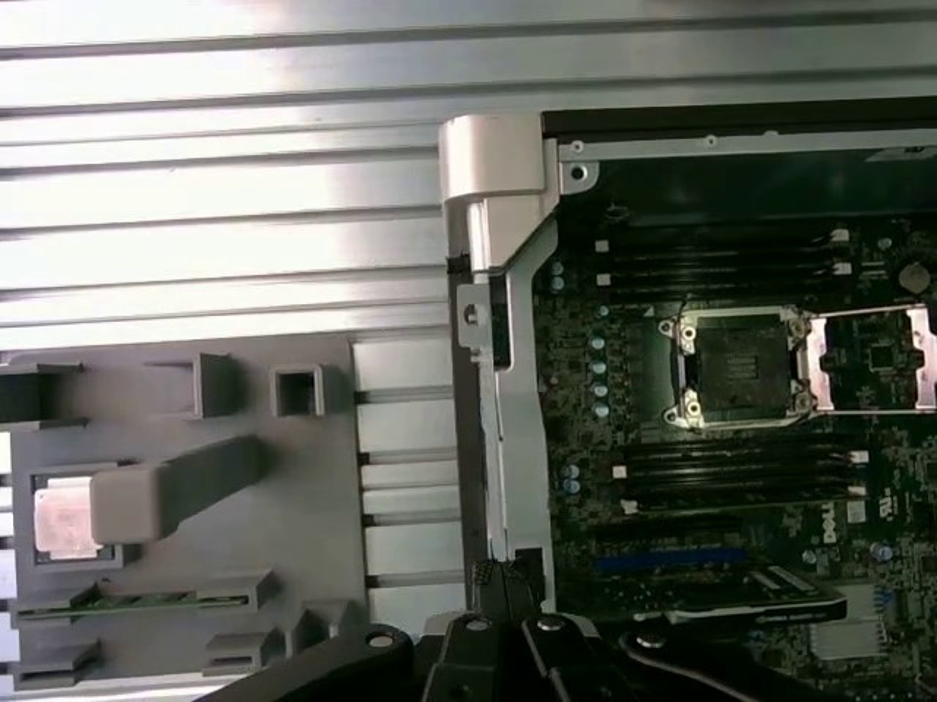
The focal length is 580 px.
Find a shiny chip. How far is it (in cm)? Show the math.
Pixel: (66, 515)
Edges: (65, 479), (69, 559)
Span in pixels = sqrt((69 - 65)^2 + (559 - 479)^2) = 80 px
Physical span: about 4.9 cm
Distance from the camera = focal length * physical span / span in pixels = 580 * 4.9 / 80 = 35.5 cm
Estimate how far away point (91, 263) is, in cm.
37.6
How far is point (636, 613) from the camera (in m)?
0.291
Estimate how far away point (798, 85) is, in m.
0.383
